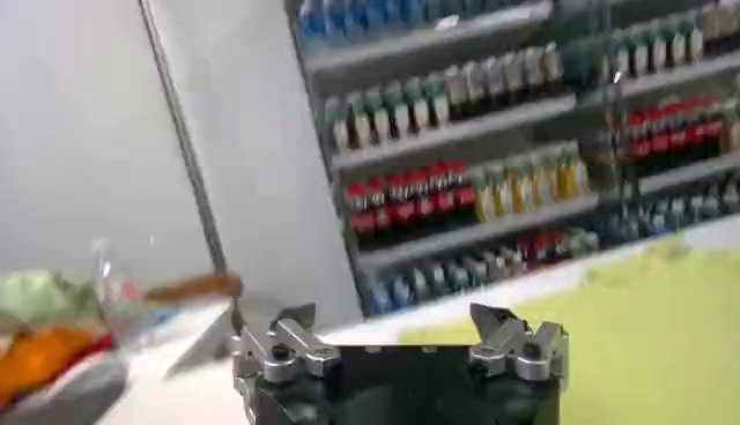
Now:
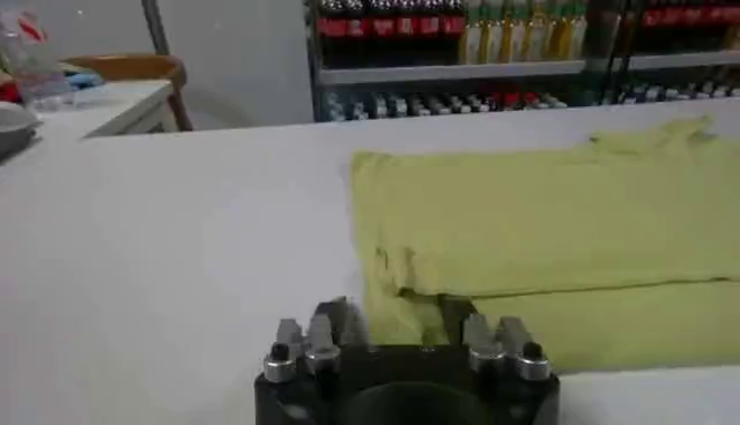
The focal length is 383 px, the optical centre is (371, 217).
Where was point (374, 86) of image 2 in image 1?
[409, 259]
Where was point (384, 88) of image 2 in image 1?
[420, 257]
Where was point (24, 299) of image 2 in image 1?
out of view
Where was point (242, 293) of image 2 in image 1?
out of view
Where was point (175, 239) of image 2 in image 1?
out of view
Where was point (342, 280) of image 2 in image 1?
out of view
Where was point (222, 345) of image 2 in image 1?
out of view
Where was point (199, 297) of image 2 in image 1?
out of view
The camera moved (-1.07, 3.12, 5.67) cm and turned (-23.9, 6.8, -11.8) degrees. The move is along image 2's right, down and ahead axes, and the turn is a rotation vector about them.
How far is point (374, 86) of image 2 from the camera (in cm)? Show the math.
In image 1: (409, 259)
Lens distortion: small
Without the rotation = (409, 259) rotated by (23.9, -6.8, 11.8) degrees = (371, 99)
Disparity in y = 99 − 86 = 13 px
Pixels from centre = 99 − 217 = -118 px
Depth = (focal length × move down − pixels from centre × move ahead) ÷ disparity = (383 × 3.12 − (-118) × 5.67) ÷ 13 = (1194.96 − (-669.06)) ÷ 13 = 1864.02 ÷ 13 = 143.4 cm
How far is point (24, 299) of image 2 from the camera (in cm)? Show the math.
In image 1: out of view, so can't triangulate
Depth ≈ 24.7 cm
